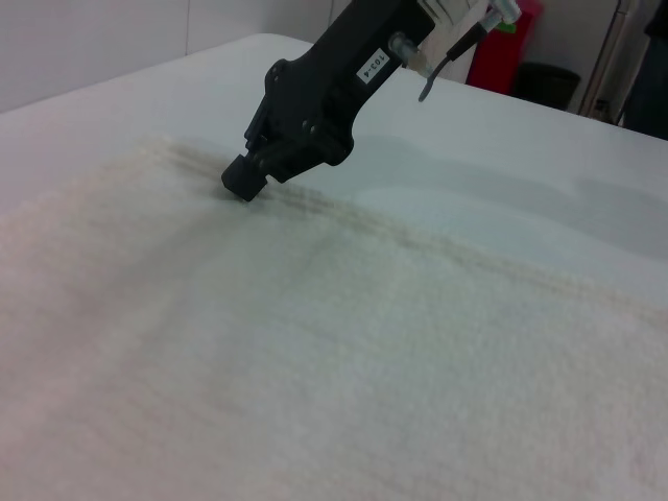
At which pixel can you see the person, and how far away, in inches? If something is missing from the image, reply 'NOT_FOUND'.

NOT_FOUND

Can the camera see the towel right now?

yes

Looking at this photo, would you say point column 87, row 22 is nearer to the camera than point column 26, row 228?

no

